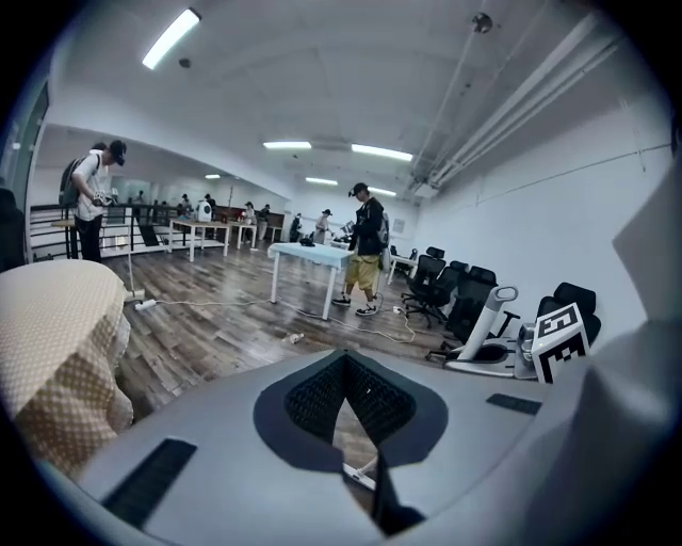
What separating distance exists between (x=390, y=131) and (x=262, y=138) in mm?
3591

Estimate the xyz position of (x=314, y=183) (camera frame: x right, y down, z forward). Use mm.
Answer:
(-1194, -3577, 6130)

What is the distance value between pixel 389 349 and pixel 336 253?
1.25 metres

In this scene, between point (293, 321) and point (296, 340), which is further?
point (293, 321)

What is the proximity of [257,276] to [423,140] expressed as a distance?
4500 millimetres

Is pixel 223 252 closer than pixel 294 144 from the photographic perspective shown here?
No

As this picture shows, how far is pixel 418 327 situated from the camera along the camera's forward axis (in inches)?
82.57

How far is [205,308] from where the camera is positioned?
1376mm

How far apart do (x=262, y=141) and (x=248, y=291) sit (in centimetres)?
472.0

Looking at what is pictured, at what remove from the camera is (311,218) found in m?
6.35

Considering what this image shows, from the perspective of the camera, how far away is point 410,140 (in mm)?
2967

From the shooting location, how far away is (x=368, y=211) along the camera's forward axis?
6.406 ft

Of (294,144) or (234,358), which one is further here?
(294,144)

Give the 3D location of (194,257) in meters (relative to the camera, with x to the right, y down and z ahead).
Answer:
(-3.092, -0.270, 2.631)

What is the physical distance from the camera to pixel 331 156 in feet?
14.80

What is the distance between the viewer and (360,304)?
2548 millimetres

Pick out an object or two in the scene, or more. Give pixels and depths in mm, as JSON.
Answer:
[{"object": "handle", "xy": [486, 319], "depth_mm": 167}]

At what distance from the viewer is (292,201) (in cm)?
638.7
